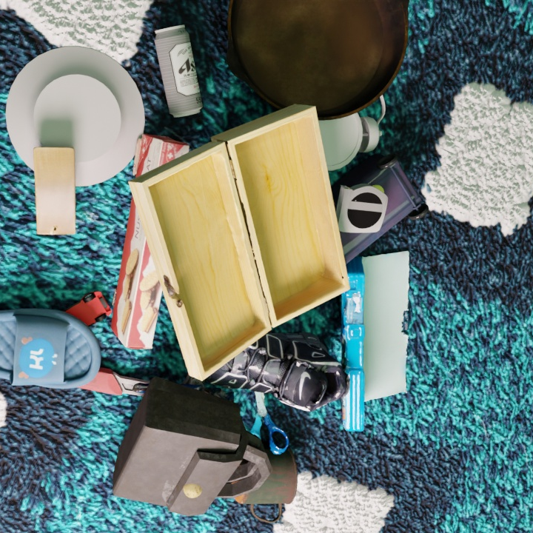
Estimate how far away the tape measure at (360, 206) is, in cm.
88.2
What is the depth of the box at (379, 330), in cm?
102.3
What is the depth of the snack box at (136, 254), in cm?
88.7
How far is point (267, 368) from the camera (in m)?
0.874
